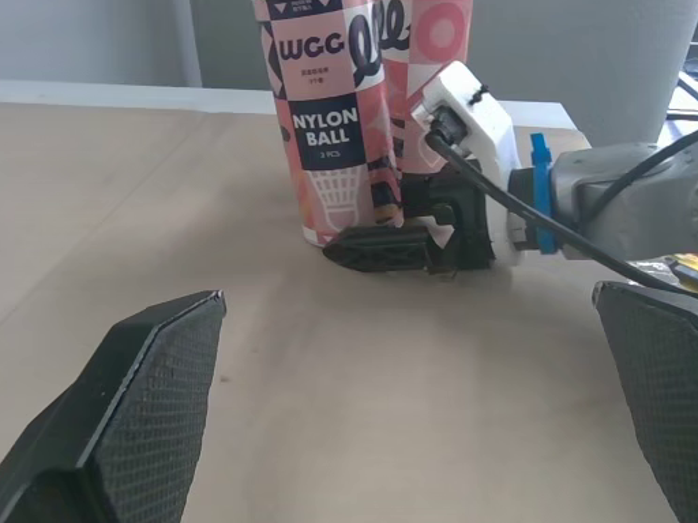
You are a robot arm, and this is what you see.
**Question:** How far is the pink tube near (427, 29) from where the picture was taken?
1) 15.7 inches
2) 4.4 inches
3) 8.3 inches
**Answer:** 1

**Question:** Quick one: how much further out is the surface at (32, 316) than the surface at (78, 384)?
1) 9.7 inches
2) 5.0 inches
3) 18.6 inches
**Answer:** 1

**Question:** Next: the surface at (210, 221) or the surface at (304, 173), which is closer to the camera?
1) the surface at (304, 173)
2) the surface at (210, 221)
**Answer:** 1

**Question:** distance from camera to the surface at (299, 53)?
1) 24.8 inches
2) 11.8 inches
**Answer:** 2

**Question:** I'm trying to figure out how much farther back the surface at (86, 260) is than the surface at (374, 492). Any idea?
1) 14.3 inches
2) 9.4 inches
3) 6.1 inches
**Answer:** 3

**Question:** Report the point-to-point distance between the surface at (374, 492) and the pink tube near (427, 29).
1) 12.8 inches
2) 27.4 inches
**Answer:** 1

